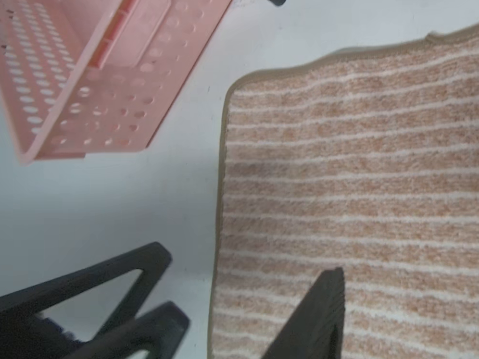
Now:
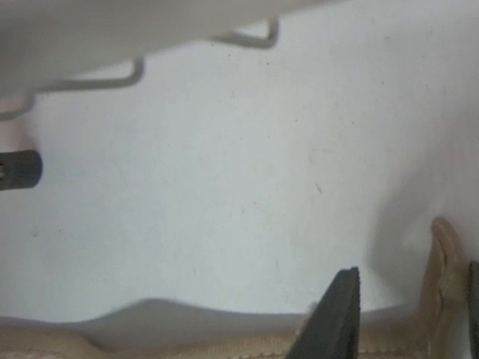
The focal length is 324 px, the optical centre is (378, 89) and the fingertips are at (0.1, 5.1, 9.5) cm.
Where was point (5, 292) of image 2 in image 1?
[263, 57]
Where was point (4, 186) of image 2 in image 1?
[271, 0]
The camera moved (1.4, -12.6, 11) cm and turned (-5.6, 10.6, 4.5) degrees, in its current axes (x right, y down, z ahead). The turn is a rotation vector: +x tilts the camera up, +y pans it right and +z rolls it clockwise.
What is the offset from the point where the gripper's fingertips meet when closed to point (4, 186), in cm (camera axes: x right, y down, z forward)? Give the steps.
Same point in image 1: (271, 0)
Lens distortion: small, but non-square pixels can throw off triangulation
Depth ≈ 13.4 cm
Right of the camera ≈ -15.6 cm
Down from the camera ≈ 3.7 cm
From the fingertips = (right, down, depth) - fingertips = (-15.6, 3.7, 13.4) - (0.1, 5.1, 9.5) = (-15.7, -1.4, 3.9) cm
Between the fingers? no
